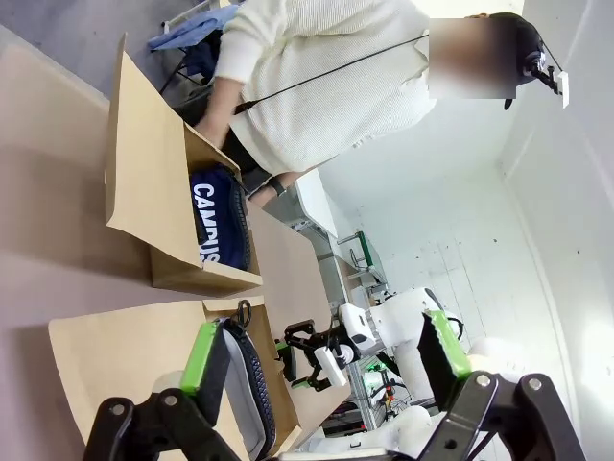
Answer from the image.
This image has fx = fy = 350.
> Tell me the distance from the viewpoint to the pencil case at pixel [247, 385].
0.432 metres
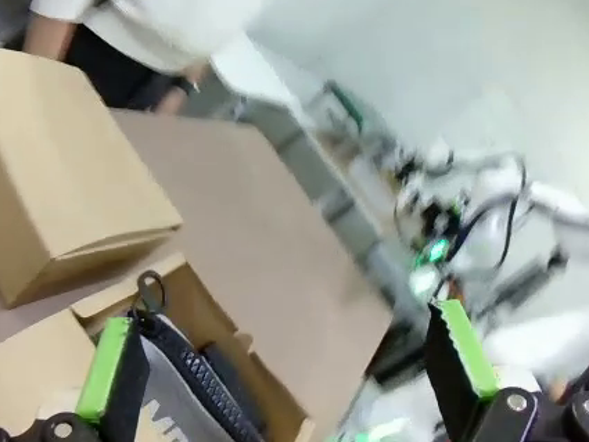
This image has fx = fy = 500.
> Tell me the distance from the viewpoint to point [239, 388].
0.516 metres
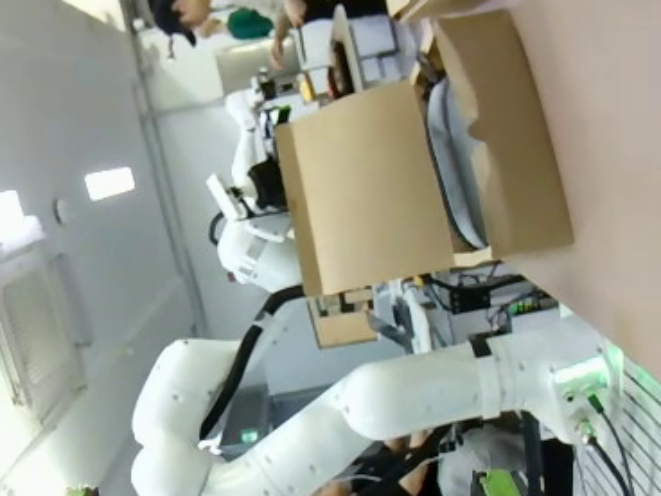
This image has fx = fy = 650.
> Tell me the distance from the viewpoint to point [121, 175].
4.673 metres
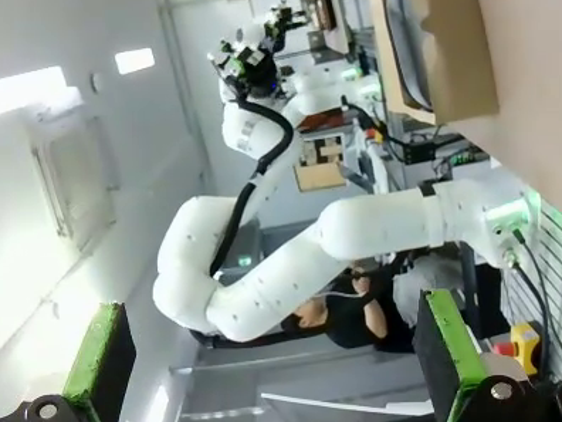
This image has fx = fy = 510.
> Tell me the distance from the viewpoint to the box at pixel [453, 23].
0.565 metres
